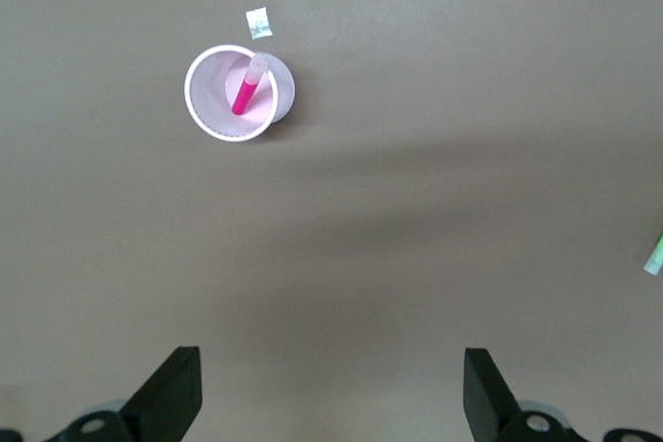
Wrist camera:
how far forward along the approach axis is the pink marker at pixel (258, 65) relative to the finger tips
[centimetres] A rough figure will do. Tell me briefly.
Approximately 25 centimeters.

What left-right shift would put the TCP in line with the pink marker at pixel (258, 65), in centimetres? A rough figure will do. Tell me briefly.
About 8 centimeters to the left.

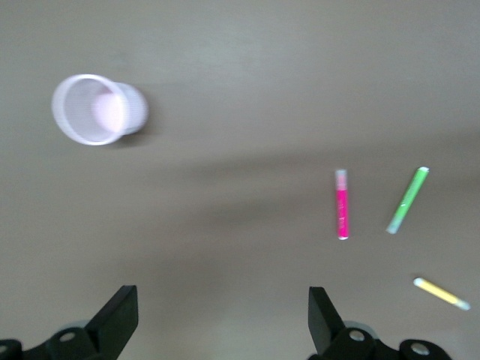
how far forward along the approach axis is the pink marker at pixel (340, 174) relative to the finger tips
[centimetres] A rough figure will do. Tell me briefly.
Approximately 35 centimeters.

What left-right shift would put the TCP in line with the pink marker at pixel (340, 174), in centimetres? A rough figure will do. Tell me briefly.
About 18 centimeters to the right.

